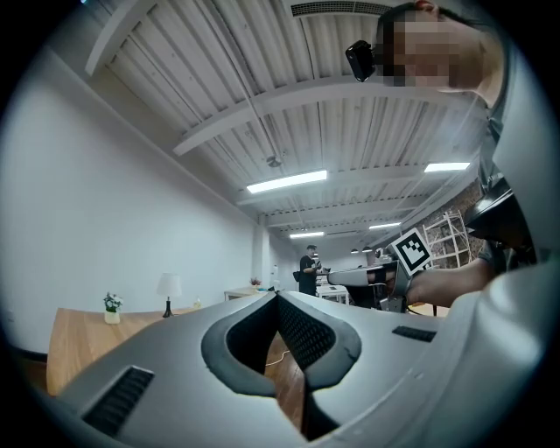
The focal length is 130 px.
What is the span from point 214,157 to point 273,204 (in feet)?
5.593

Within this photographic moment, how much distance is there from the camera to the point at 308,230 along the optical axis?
4124 mm

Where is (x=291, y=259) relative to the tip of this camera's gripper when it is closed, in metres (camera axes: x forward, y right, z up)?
(4.772, 0.440, -1.448)

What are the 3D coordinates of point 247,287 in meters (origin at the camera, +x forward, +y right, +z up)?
(2.510, -0.683, -1.399)

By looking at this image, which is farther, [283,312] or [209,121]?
[209,121]

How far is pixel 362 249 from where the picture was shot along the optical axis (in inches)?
159.94

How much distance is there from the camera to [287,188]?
2.209m

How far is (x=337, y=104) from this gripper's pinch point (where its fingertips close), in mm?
1667

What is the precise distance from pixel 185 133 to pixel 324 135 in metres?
1.692

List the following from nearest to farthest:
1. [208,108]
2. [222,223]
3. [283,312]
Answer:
[283,312] → [208,108] → [222,223]

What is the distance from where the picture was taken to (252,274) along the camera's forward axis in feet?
9.601

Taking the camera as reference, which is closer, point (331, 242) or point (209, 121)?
point (209, 121)

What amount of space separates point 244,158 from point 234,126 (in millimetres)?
701

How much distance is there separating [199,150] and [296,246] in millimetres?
4127

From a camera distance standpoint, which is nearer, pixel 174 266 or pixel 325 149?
pixel 174 266

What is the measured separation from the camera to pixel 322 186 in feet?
6.689

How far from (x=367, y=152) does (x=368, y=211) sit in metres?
1.775

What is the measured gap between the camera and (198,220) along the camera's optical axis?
171.0cm

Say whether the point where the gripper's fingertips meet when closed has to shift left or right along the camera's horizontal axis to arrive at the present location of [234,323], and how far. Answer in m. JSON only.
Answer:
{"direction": "left", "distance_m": 0.032}

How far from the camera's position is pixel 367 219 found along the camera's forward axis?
382.3cm

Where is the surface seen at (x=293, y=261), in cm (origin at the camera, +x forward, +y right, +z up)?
(492.5, 52.1, -158.7)

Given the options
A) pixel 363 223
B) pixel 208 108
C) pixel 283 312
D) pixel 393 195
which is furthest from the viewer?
pixel 363 223

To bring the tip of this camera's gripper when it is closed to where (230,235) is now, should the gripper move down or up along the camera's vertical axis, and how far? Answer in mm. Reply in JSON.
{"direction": "down", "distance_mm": 240}

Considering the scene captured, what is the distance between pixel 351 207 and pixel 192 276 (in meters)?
3.506

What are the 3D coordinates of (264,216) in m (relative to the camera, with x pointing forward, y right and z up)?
(3.565, -0.422, 0.102)

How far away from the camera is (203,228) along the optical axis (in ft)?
5.865

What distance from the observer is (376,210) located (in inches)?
111.98
